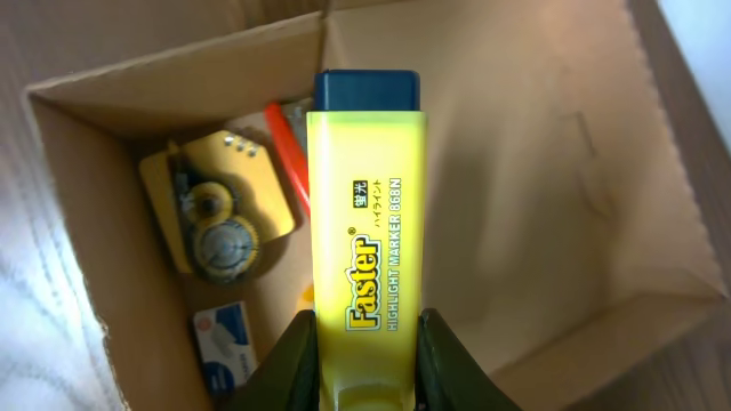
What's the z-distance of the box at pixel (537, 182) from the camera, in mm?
197mm
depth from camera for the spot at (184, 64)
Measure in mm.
172mm
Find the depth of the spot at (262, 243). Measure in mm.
249mm
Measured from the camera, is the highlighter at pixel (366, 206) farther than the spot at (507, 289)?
no
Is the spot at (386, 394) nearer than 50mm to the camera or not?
no
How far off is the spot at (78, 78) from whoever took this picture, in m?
0.156m
